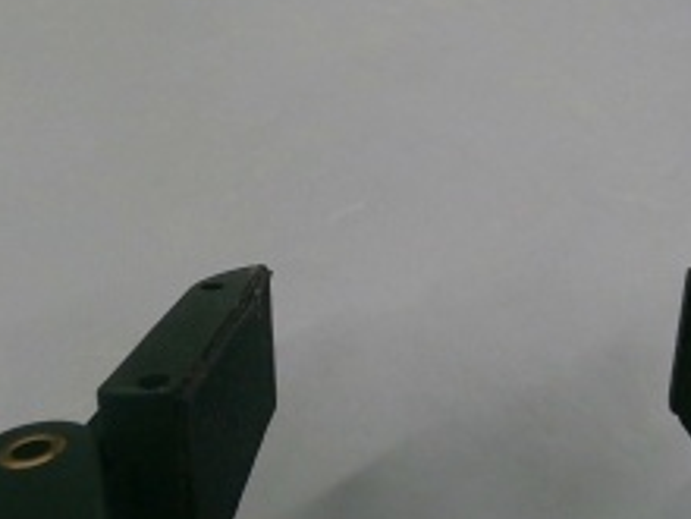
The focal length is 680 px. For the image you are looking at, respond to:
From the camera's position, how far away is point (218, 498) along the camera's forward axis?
7.7cm

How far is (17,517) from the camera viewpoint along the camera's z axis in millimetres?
60

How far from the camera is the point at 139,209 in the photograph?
0.17m

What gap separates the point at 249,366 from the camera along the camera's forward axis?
0.295ft

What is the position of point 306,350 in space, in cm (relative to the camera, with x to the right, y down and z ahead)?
(-0.8, 1.8, 13.9)

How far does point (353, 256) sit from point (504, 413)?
0.05 metres

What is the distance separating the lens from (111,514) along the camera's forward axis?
6.3cm

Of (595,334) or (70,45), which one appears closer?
(595,334)

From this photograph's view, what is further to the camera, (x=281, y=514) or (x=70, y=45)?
(x=70, y=45)

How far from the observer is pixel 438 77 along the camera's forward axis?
0.644 ft

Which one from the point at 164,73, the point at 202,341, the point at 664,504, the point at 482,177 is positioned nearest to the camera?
the point at 202,341

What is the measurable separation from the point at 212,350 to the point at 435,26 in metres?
0.17

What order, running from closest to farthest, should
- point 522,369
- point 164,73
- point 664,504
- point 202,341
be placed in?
point 202,341 < point 664,504 < point 522,369 < point 164,73

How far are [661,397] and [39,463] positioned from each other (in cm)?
10.5

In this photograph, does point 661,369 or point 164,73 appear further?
point 164,73

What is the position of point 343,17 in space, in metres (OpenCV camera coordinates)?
(0.000, -0.078, 0.222)

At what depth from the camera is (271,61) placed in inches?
8.22

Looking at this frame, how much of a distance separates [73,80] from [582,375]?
0.552ft

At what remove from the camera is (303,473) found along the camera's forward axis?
0.12m

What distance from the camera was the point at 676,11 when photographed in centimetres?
21.0

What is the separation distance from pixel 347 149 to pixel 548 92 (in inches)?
2.34

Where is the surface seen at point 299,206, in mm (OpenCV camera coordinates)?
(-11, -13, 167)

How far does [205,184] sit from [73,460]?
115 mm
